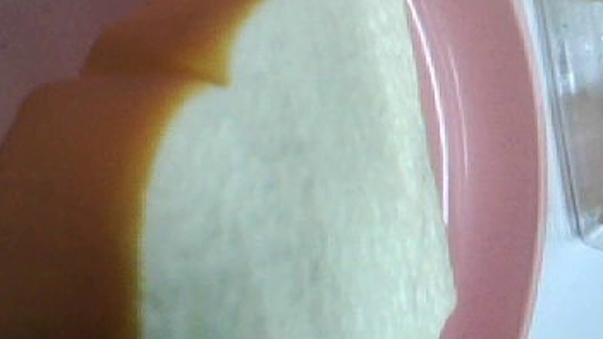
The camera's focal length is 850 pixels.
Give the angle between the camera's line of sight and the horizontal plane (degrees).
50 degrees
